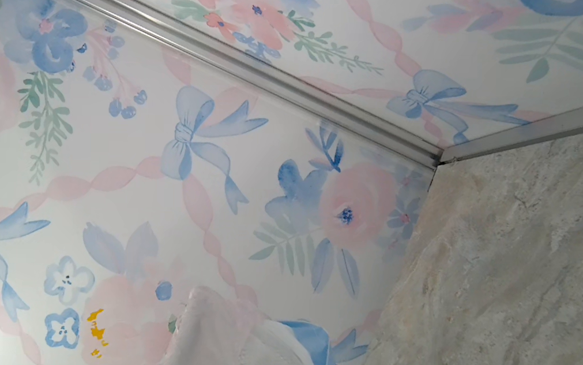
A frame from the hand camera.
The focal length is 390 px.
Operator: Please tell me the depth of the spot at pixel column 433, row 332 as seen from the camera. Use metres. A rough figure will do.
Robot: about 0.47 metres
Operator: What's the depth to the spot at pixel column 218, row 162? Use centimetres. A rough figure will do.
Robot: about 64 centimetres
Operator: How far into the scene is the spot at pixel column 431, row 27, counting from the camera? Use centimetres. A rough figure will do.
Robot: about 43 centimetres
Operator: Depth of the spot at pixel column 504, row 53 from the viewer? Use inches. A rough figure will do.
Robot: about 17 inches
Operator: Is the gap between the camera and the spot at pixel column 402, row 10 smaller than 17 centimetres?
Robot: no
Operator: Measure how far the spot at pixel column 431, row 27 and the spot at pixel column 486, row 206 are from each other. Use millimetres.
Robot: about 202 millimetres
